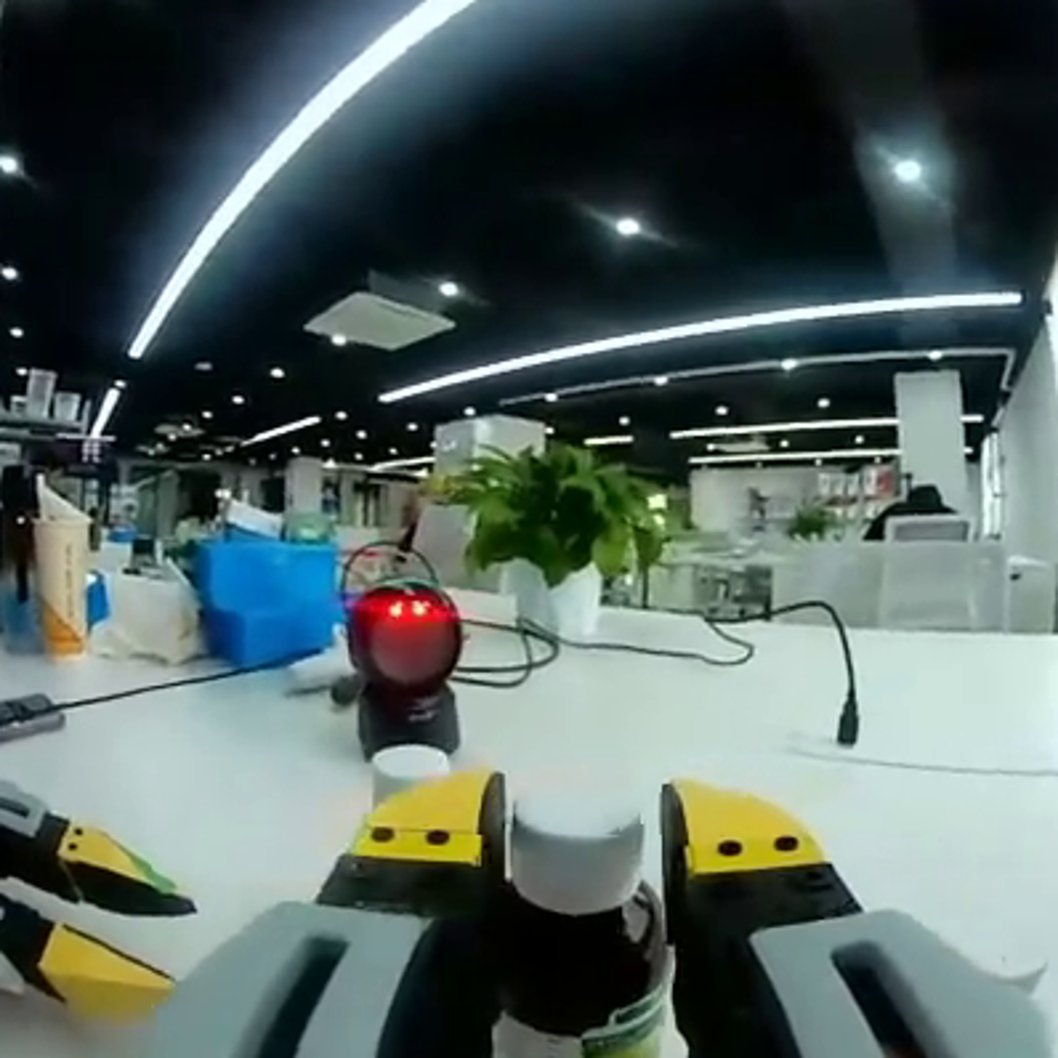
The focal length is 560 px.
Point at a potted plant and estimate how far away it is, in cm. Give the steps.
Position in the image: (567, 522)
Edges: (481, 459), (612, 576)
Size in the image = sqrt((612 - 481)^2 + (576 - 459)^2) = 176 px
True size: about 27.3 cm
Distance = focal length * true size / size in the image = 560 * 27.3 / 176 = 86.9 cm
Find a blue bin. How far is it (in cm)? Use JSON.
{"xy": [267, 588], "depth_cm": 55.8}
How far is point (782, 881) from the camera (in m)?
0.069
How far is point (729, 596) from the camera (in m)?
4.203
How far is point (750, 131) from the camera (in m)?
2.260
